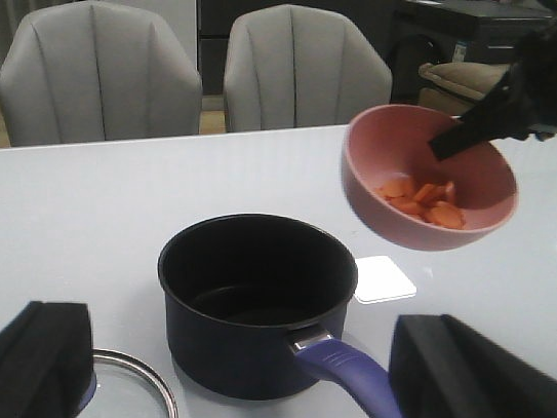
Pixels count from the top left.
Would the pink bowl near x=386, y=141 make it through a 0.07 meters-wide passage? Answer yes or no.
No.

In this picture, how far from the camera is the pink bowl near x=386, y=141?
0.424 meters.

